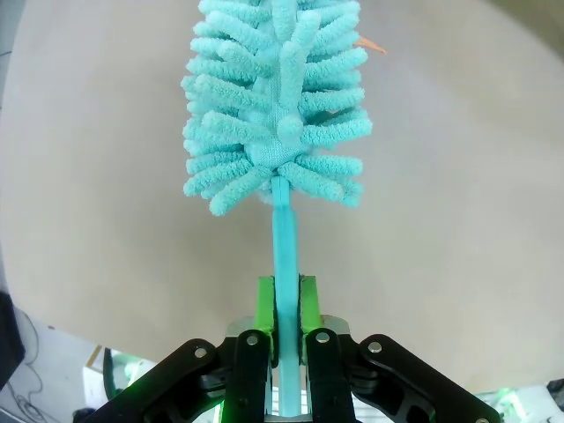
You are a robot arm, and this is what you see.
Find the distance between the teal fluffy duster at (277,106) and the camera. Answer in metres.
Around 0.117 metres

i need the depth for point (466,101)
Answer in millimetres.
Around 229 millimetres

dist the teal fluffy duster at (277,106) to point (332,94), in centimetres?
Around 2.4 centimetres

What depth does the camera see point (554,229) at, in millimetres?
Around 272 millimetres

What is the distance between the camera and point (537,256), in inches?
Around 11.0 inches

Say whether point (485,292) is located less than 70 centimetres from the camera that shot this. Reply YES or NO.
YES

